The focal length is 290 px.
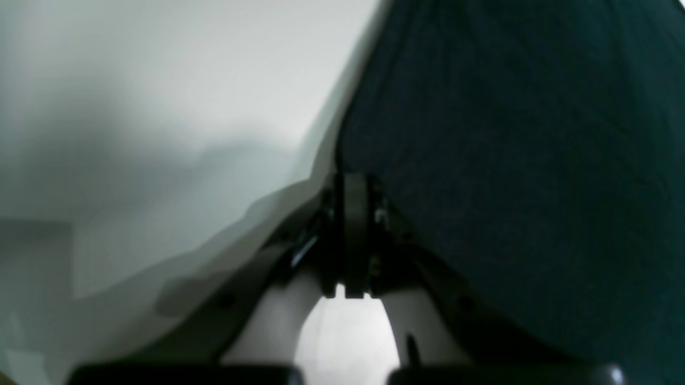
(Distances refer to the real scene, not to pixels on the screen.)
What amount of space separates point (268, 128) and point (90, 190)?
0.065 metres

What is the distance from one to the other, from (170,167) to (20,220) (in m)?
0.047

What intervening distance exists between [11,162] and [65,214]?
2.3 centimetres

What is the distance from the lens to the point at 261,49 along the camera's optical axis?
0.395 feet

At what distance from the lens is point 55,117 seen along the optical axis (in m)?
0.097

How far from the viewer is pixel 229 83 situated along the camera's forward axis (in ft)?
0.379

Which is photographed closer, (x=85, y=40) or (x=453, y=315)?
(x=453, y=315)

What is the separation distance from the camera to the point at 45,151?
0.096 meters

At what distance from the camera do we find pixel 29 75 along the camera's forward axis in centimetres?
9.6

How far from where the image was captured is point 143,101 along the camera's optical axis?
0.347ft

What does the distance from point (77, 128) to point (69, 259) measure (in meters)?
0.045

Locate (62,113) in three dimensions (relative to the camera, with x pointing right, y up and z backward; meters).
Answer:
(-0.098, 0.028, -0.098)

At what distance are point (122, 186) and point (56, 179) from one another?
1.9cm

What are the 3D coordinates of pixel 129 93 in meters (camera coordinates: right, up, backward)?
(-0.080, 0.037, -0.105)

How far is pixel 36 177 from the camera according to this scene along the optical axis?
0.094 metres

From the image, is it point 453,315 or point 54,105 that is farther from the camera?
point 54,105

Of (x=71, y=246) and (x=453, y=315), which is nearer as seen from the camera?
(x=453, y=315)

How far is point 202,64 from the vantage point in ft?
0.370

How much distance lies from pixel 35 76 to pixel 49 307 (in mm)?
78

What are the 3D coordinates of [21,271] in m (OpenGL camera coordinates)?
(-0.105, -0.024, -0.091)

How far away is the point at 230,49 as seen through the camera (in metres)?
0.116
